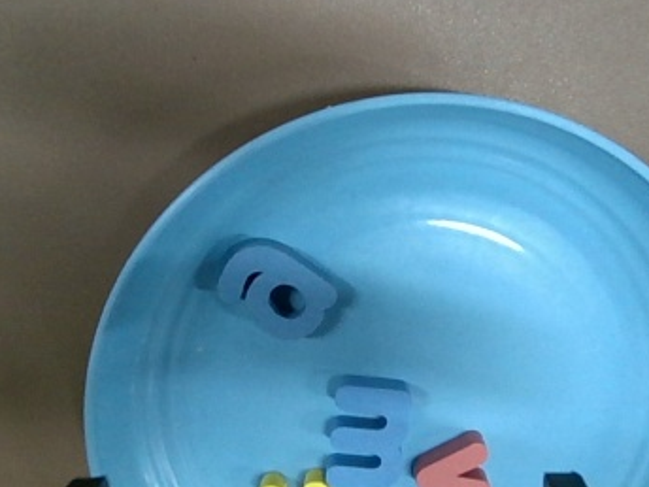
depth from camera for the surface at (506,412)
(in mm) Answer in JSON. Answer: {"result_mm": 231}
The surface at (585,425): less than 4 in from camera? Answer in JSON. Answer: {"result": false}
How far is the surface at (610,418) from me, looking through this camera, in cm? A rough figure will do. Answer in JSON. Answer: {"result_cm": 23}
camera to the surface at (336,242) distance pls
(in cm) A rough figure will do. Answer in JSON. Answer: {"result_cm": 22}
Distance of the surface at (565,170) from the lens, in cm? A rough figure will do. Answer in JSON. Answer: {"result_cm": 20}
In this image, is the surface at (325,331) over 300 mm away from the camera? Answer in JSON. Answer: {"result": false}
